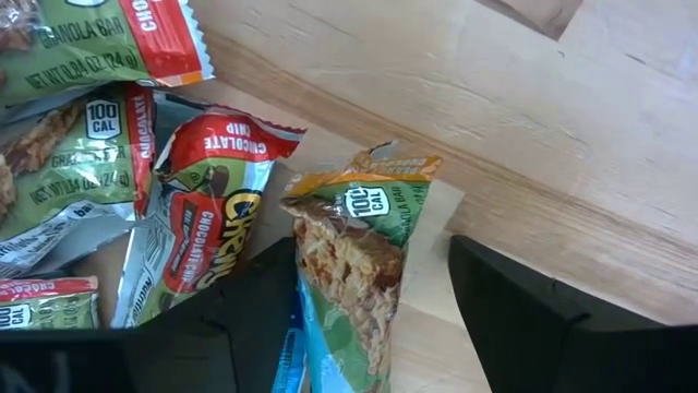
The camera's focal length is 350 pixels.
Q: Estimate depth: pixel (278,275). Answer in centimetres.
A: 8.4 cm
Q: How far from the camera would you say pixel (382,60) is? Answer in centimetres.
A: 8.9 cm
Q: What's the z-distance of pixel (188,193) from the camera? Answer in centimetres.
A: 8.3 cm
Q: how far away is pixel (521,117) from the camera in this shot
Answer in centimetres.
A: 9.1 cm
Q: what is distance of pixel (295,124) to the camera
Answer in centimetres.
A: 9.7 cm
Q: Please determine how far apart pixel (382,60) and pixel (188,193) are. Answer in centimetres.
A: 5.7 cm
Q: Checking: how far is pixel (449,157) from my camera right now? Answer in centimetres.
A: 9.7 cm
